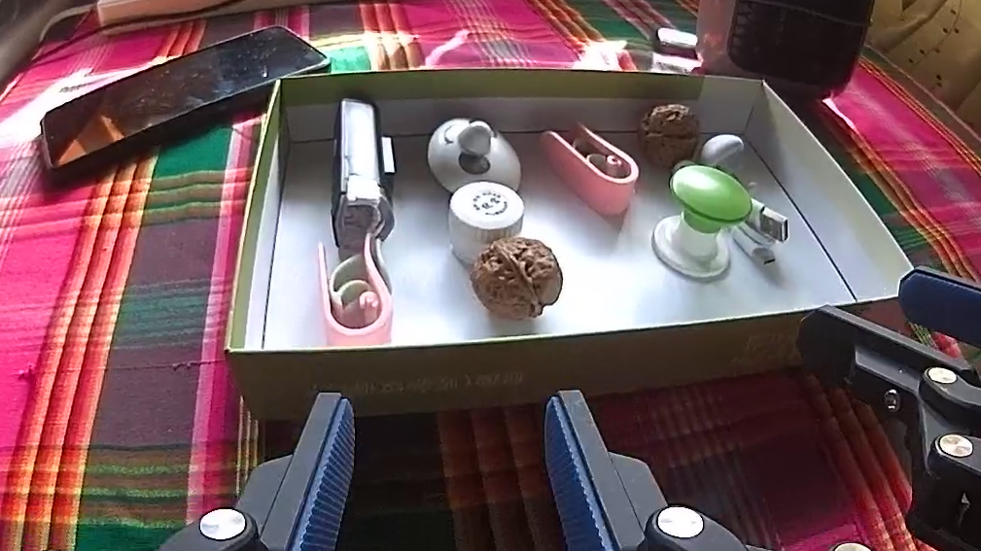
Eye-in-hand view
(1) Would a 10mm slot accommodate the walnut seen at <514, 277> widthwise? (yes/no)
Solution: no
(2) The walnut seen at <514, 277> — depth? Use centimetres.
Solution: Approximately 19cm.
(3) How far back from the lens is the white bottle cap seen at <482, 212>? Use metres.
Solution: 0.21m, roughly.
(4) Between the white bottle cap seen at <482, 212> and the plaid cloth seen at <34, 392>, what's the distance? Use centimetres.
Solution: Looks like 17cm.
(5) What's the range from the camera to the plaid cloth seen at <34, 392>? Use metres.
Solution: The plaid cloth seen at <34, 392> sits about 0.17m away.
